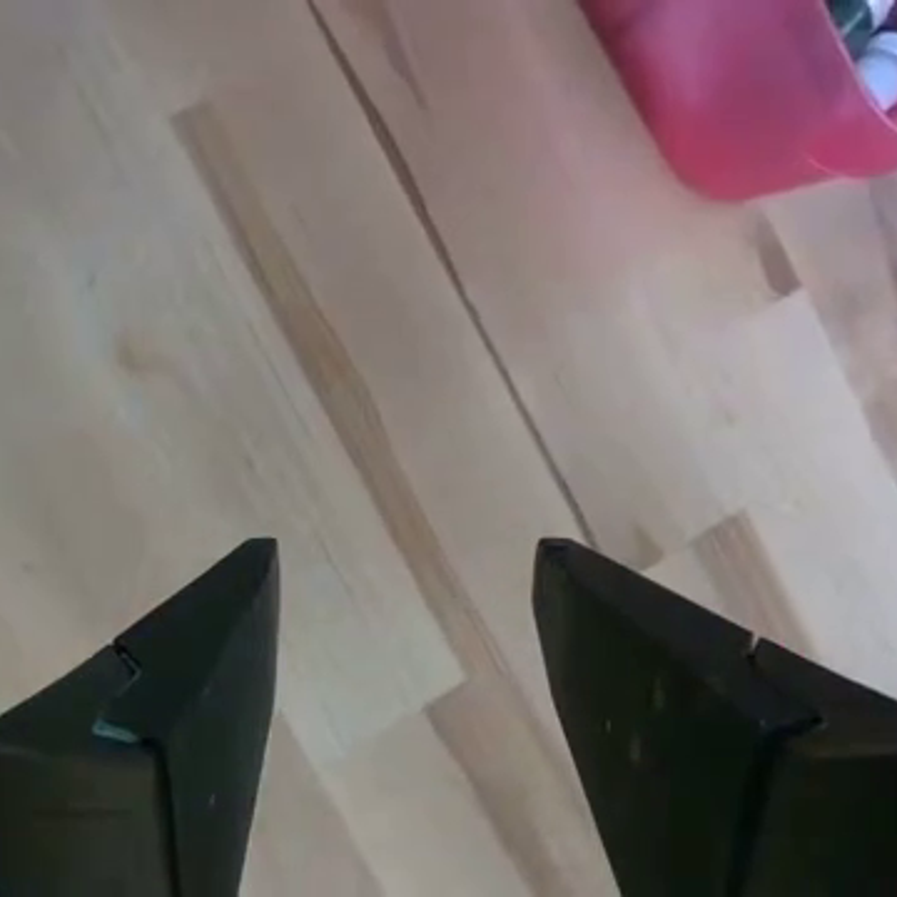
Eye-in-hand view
Looking through the camera, the white cap at (895, 63) is about 8.1 inches away.
To bring the jaws onto the white cap at (895, 63) vertically in the wrist view, the gripper should travel 3.0 inches up.
Relative to my fingers, the white cap at (895, 63) is on my right.
